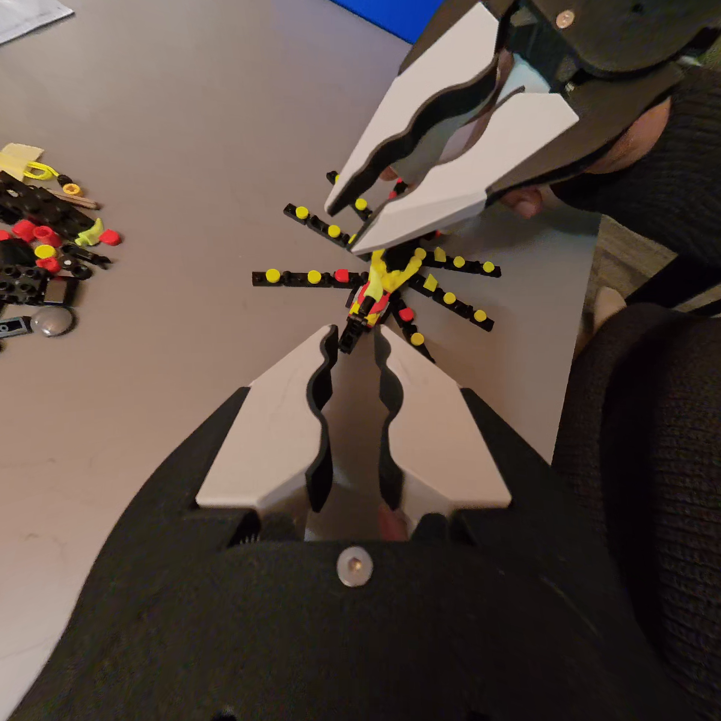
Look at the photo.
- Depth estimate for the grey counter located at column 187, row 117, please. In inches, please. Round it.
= 8
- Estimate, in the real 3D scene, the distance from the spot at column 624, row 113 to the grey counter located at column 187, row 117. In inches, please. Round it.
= 10
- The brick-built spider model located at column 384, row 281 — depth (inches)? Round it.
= 7
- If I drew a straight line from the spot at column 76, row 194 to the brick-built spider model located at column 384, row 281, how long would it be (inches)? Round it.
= 7
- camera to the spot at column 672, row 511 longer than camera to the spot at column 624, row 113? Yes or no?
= yes
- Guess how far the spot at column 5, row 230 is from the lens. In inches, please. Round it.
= 6
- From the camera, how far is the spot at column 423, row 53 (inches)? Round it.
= 5
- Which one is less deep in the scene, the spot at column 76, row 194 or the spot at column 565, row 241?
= spot at column 76, row 194
